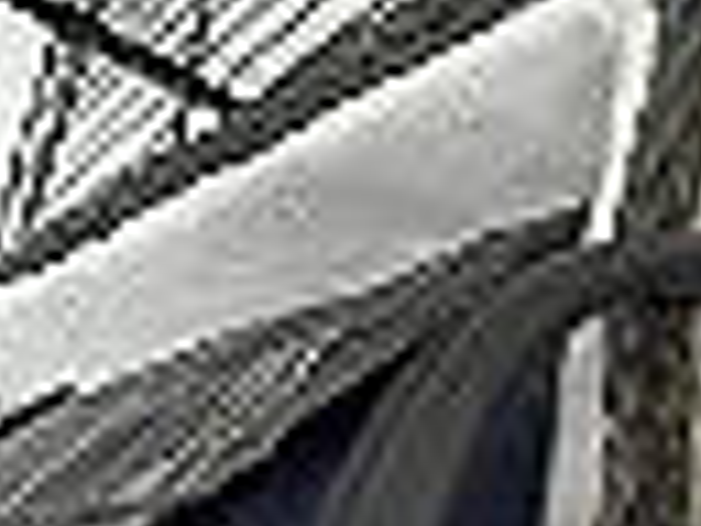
Operator: Out of the spot at pixel x=290, y=246 and the spot at pixel x=651, y=191, which one is the farther away?
Robot: the spot at pixel x=290, y=246
Operator: For this image, determine the depth of the spot at pixel x=345, y=246. I need it in centimetres.
Robot: approx. 28cm
Operator: How far back from the lens is the spot at pixel x=476, y=38 in centimetres?
Robot: approx. 22cm
Operator: The spot at pixel x=345, y=246 and the spot at pixel x=564, y=191: distance in centimetres?
Robot: approx. 6cm
Operator: What's the distance to the spot at pixel x=268, y=301 from the camera position in centimetres?
Robot: approx. 31cm
Operator: Distance from camera: which is greater, the spot at pixel x=279, y=268 or the spot at pixel x=564, y=191?
Robot: the spot at pixel x=279, y=268
